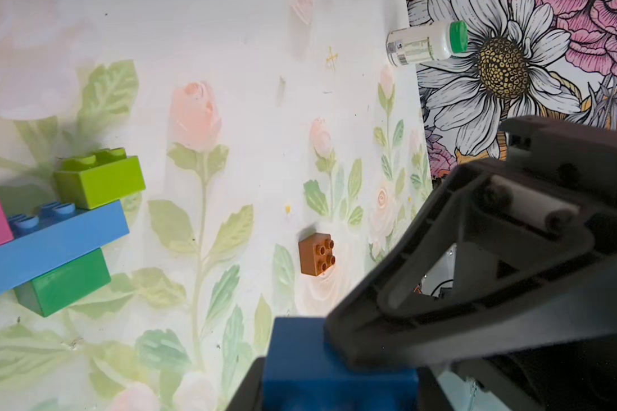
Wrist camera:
In the photo, is the green cap at pixel <460, 36> right or left of the lime brick at pixel <96, 179>?

right

is the lime brick at pixel <96, 179> farther from the camera than the green cap at pixel <460, 36> or closer? one word please

closer

Suppose the fingers open to 2 in. Is the lime brick at pixel <96, 179> too wide to slip between them? Answer yes or no.

no

Looking at the frame, which way is the green cap at pixel <460, 36> from the lime brick at pixel <96, 179>, up or down?

up

